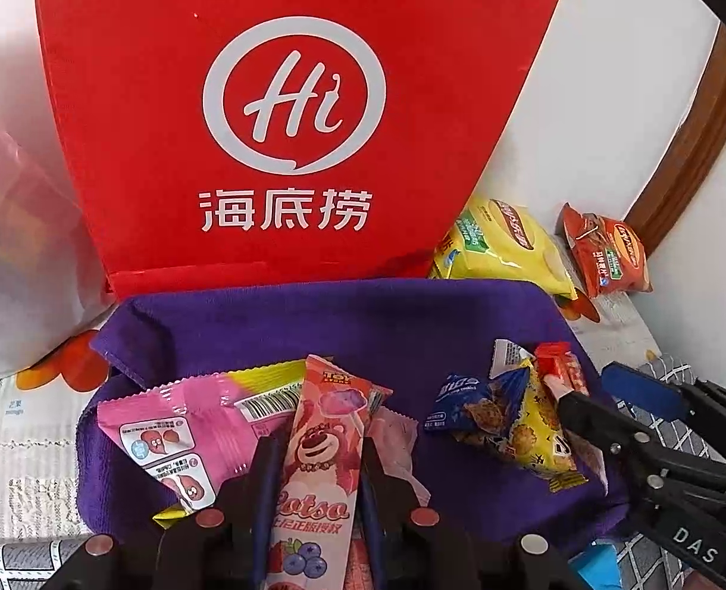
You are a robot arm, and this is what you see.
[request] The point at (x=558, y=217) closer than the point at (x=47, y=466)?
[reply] no
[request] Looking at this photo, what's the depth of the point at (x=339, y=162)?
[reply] Maybe 18.1 centimeters.
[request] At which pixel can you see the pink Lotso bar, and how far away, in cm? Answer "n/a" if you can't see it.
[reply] (x=318, y=514), 8.4 centimeters
